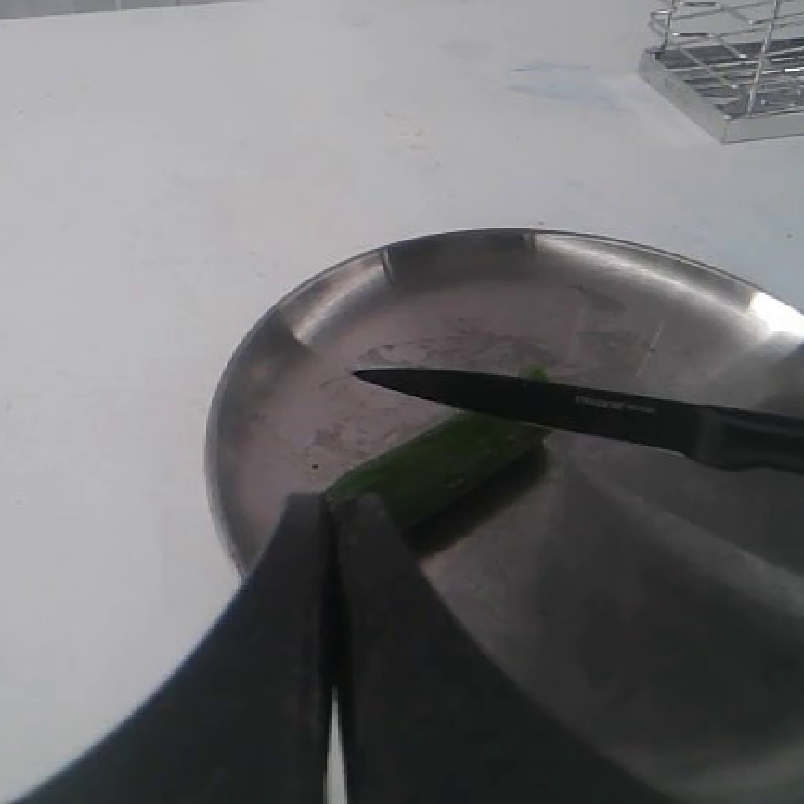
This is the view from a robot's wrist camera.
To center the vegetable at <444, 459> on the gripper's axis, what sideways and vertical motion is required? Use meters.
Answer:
0.039 to the right and 0.075 down
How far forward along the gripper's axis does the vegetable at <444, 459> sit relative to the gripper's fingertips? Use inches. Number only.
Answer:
6.3
